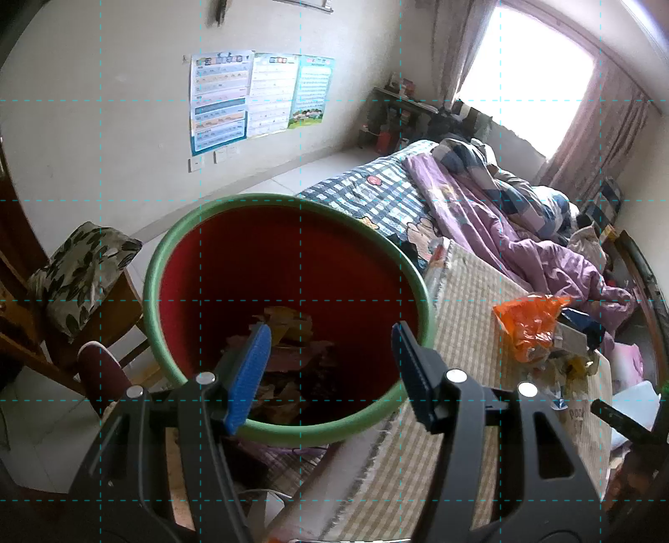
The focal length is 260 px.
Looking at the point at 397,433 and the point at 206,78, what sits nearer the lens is the point at 397,433.
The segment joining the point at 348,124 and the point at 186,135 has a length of 1689 mm.
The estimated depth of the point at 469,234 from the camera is 1015 mm.
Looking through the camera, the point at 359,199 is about 1011 mm away.
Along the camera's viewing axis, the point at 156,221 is 1231 mm out.
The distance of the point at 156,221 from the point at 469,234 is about 1649 mm.
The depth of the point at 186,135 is 1081 mm.
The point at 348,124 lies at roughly 2310 mm from the camera.
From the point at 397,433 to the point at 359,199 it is 920 mm.
